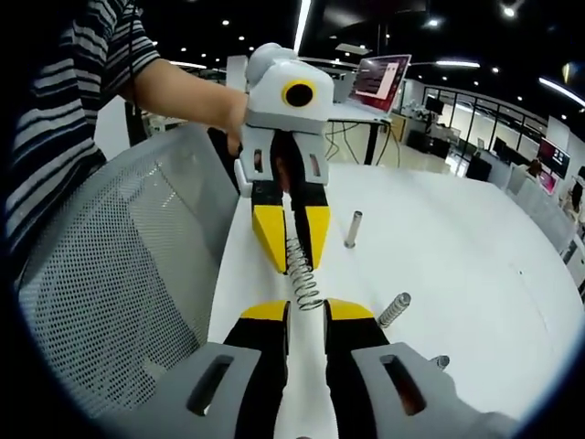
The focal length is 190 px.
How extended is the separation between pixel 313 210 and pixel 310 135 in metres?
0.079

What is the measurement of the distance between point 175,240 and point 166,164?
4.24 inches

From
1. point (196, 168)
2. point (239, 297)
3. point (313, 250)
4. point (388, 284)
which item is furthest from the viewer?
point (196, 168)

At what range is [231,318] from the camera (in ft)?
0.590

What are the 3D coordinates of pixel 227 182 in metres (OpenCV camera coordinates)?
(-0.142, -0.068, 0.357)

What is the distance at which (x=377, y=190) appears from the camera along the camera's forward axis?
17.19 inches

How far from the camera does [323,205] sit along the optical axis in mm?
153

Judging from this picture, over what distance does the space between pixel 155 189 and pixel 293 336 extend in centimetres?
23.8

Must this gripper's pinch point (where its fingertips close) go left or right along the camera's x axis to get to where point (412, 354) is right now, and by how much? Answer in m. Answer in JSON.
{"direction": "right", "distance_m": 0.035}

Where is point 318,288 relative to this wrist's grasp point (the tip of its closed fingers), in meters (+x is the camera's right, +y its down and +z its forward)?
(0.018, 0.023, 0.094)

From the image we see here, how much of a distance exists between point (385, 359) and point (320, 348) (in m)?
0.136

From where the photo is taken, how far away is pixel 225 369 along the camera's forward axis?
0.160ft

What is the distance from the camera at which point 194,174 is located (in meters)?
0.272

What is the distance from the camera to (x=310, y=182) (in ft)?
0.516

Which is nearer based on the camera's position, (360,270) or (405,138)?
(360,270)

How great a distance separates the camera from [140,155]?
0.574 ft

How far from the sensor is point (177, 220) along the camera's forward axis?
0.735 feet

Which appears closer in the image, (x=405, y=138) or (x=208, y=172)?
(x=208, y=172)

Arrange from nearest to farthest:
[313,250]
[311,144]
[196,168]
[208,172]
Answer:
[313,250] < [311,144] < [196,168] < [208,172]

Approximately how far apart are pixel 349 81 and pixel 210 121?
5.623 m

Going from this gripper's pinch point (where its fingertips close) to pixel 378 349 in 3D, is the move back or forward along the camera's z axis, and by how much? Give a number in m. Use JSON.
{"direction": "back", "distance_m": 0.072}

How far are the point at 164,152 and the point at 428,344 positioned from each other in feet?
1.370

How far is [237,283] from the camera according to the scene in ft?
0.717

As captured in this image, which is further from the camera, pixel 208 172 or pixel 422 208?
pixel 422 208

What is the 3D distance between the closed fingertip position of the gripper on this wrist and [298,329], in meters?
0.074

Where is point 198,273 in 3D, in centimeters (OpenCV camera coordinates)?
(-13.6, 7.6, 22.8)

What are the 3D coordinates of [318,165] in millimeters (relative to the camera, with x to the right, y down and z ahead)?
(17, -45, 166)
